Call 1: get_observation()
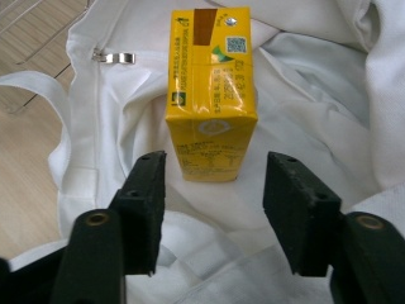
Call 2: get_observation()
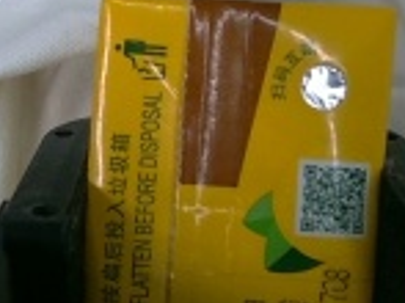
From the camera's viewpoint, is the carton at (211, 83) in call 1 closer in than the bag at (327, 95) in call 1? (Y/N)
Y
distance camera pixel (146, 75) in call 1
The depth at pixel (146, 75) in call 1 is 0.229 meters.
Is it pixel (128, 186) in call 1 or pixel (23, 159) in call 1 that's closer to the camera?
Of pixel (128, 186) in call 1 and pixel (23, 159) in call 1, nearest the camera position is pixel (128, 186) in call 1.
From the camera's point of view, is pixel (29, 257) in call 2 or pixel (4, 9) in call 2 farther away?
Between pixel (4, 9) in call 2 and pixel (29, 257) in call 2, the one lying at greater depth is pixel (4, 9) in call 2.
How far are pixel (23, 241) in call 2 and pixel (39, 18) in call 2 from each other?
Going straight from pixel (23, 241) in call 2 to pixel (39, 18) in call 2 covers 0.082 meters.
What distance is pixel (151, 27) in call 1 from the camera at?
The camera's distance to pixel (151, 27) in call 1 comes out to 0.240 meters.
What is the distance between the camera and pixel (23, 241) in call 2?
Looking through the camera, pixel (23, 241) in call 2 is about 0.070 meters away.
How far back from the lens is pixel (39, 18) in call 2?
Measured from the camera, pixel (39, 18) in call 2 is 0.137 meters away.
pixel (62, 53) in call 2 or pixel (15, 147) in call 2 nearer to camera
Pixel (62, 53) in call 2 and pixel (15, 147) in call 2 differ in depth, and the closer of them is pixel (62, 53) in call 2.
